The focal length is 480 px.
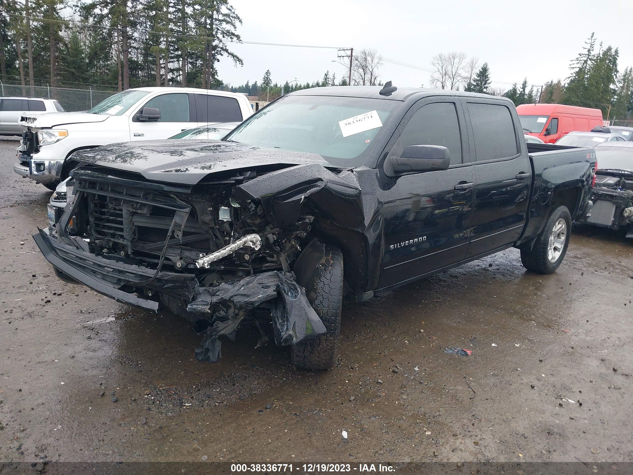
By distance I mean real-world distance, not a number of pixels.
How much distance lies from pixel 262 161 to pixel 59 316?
2.33m

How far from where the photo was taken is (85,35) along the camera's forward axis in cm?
3853

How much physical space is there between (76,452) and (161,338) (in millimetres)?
1252

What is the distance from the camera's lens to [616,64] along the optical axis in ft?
223

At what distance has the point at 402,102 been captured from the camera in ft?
12.2

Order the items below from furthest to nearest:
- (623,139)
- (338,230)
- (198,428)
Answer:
(623,139) → (338,230) → (198,428)

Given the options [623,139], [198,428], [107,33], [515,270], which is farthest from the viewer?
[107,33]

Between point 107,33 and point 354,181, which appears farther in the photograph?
point 107,33

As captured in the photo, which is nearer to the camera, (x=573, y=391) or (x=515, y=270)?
(x=573, y=391)

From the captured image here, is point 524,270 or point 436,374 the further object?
point 524,270

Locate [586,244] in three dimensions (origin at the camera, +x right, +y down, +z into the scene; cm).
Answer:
(445, 11, 784)

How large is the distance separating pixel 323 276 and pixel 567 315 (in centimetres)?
299

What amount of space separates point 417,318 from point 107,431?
272cm

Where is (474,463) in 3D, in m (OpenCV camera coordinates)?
(0.84, 1.20, 2.54)

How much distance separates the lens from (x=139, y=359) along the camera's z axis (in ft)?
10.8

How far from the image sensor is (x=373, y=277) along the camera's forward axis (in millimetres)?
3449

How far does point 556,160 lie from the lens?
527 cm

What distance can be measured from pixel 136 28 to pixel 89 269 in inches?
1516

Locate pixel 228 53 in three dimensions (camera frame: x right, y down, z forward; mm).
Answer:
(-7004, -14726, 38062)

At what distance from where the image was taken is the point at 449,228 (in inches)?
155

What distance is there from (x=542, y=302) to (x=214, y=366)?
3534 millimetres

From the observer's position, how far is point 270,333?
311 centimetres

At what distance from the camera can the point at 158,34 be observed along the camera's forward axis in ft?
113
